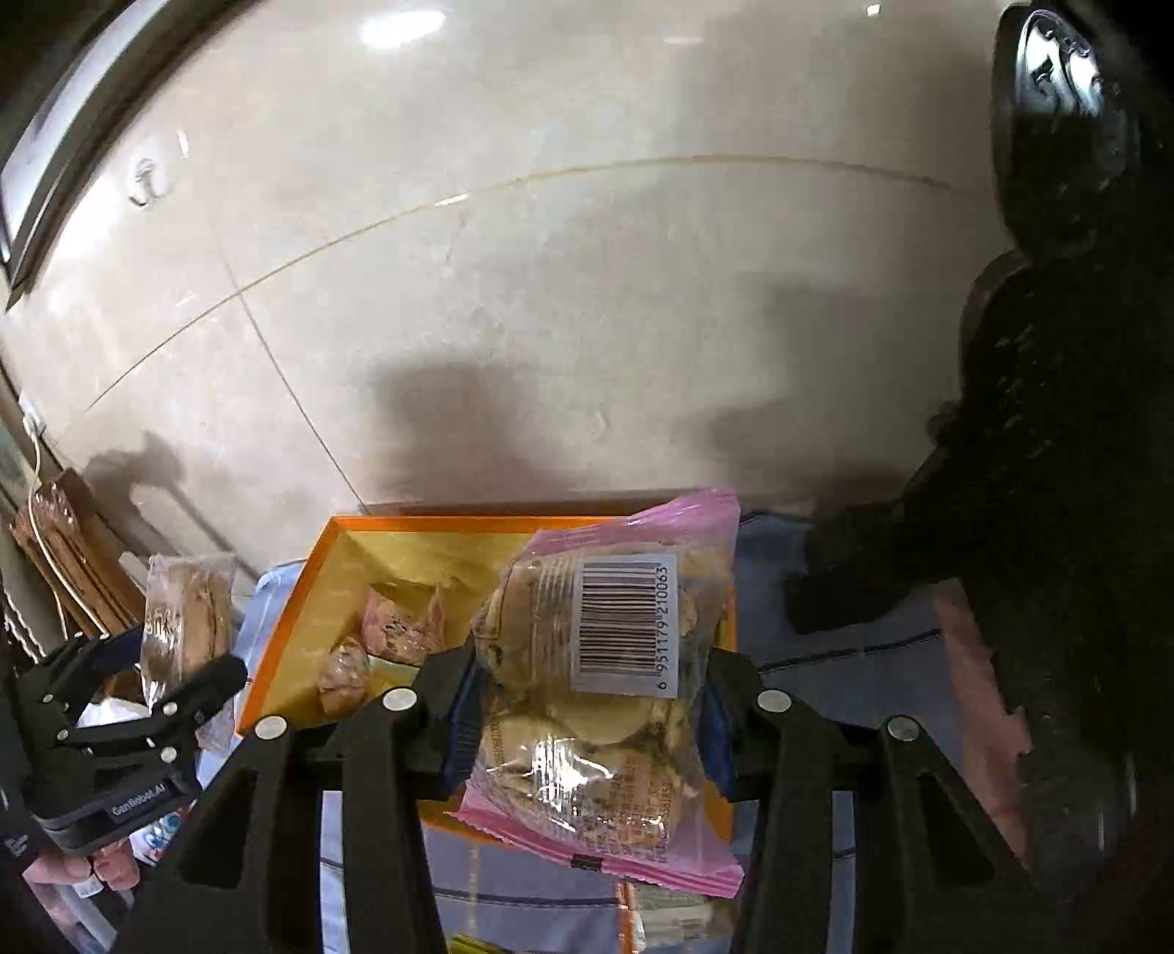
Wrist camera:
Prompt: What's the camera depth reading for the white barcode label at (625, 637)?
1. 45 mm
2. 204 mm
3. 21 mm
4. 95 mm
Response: 4

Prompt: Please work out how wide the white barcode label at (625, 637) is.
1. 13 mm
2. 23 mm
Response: 2

